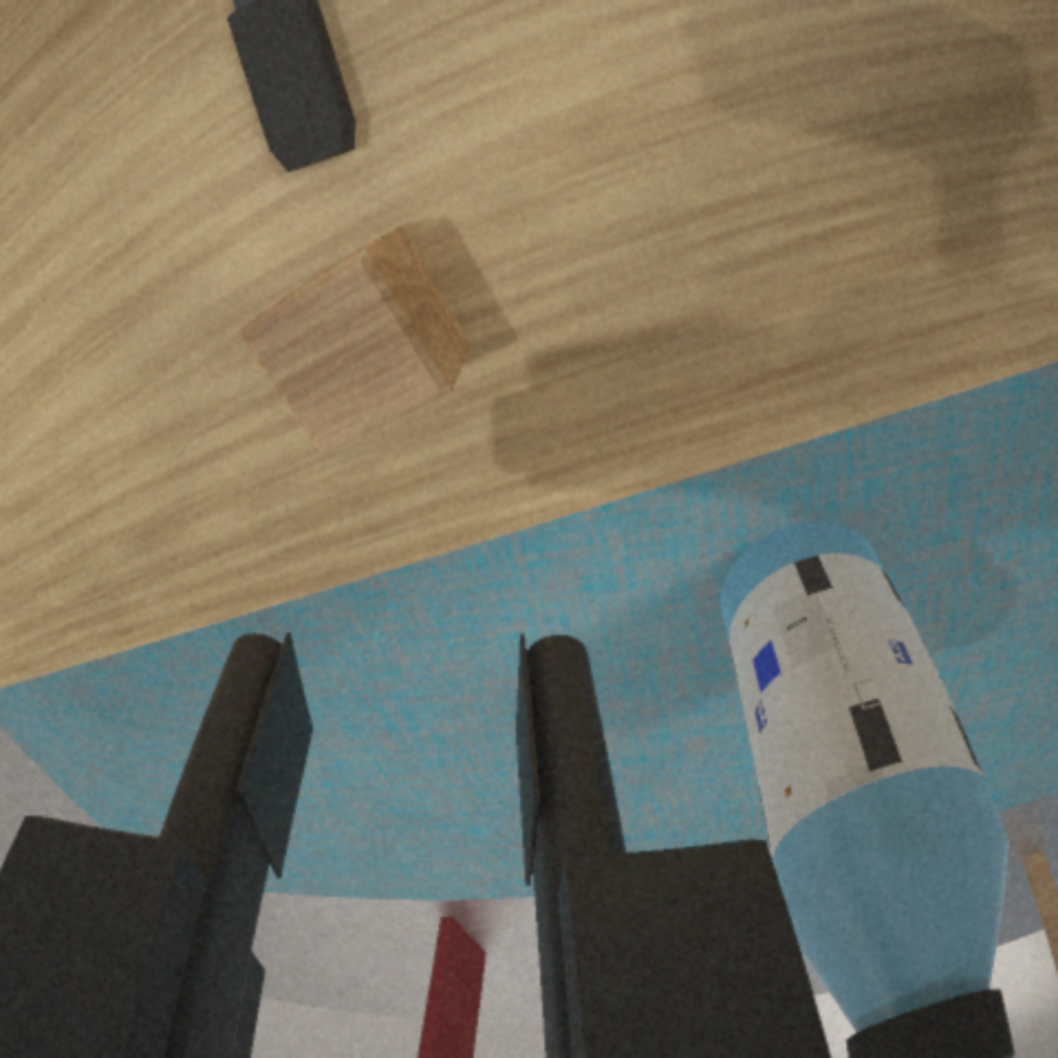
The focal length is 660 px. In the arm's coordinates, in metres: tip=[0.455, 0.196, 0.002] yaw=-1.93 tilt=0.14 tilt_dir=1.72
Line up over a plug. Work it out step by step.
Plug: at (294, 80)
Where the gripper would land: (474, 435)
Error right in the picture ≈ -0.035 m
Error up in the picture ≈ 0.085 m
Picture right, in the arm's axes = (cos(yaw), sin(yaw)) = (cos(-1.93), sin(-1.93)) = (-0.352, -0.936)
Picture up, in the arm's axes = (-sin(yaw), cos(yaw)) = (0.936, -0.352)
Move = error right × picture right + error up × picture up = -0.035 × (-0.352, -0.936) + 0.085 × (0.936, -0.352) = (0.092, 0.003) m
Goal = tip + move = (0.455, 0.196) + (0.092, 0.003) = (0.547, 0.199) m
Distance to move = √(0.092² + 0.003²) = 0.092 m
Lined up before moving (within 0.02 m)? 0.092 ≥ 0.02, so no
